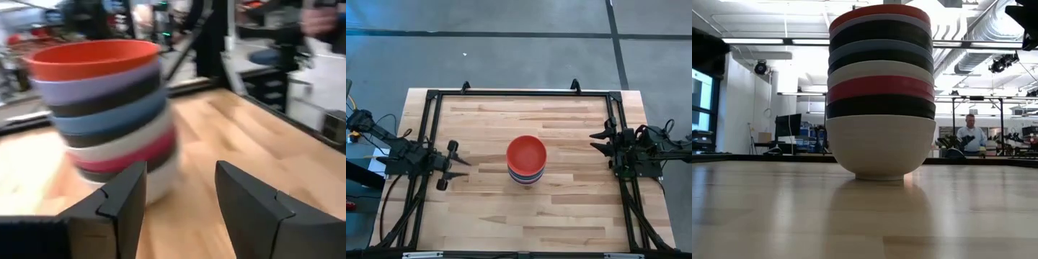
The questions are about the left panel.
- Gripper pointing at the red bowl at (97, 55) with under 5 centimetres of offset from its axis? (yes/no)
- No
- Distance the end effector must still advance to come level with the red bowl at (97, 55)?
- 0.251 metres
